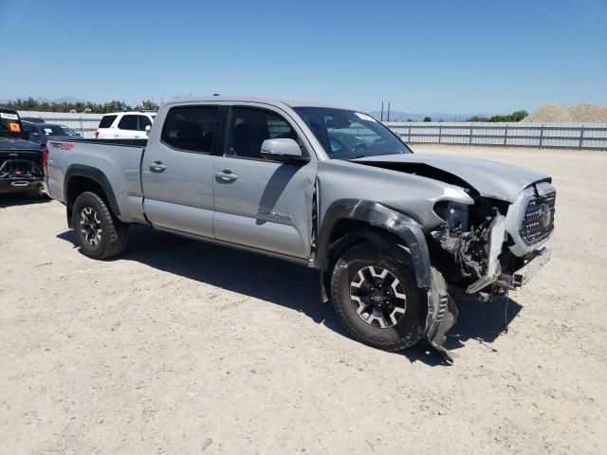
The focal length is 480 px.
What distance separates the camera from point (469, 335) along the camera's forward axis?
14.0 feet

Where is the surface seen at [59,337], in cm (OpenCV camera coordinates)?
(-207, 93, 410)

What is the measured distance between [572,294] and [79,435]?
4.79m

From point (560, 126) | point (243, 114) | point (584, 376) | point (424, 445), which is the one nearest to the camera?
point (424, 445)

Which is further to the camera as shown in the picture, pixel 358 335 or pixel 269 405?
pixel 358 335

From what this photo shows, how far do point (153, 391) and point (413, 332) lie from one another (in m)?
1.94

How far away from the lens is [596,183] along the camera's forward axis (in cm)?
1374

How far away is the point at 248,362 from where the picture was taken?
3.72 m

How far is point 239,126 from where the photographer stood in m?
4.81

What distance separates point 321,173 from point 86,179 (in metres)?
3.70

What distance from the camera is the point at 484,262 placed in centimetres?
360

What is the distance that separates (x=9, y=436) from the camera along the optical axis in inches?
112

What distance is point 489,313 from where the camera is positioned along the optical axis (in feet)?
15.6

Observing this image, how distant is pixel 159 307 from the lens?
4762 millimetres

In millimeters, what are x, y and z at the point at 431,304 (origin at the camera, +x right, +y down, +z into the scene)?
(945, 573, 3592)

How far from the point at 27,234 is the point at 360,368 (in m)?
6.43

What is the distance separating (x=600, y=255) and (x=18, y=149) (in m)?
10.5

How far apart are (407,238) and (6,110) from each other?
11364mm

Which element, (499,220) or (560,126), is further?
(560,126)

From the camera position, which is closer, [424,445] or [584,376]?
[424,445]

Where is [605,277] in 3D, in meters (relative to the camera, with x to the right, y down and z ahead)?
(3.53, 0.58, 5.66)

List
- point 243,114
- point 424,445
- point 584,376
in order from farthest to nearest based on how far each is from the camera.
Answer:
1. point 243,114
2. point 584,376
3. point 424,445

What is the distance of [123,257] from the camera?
21.2ft
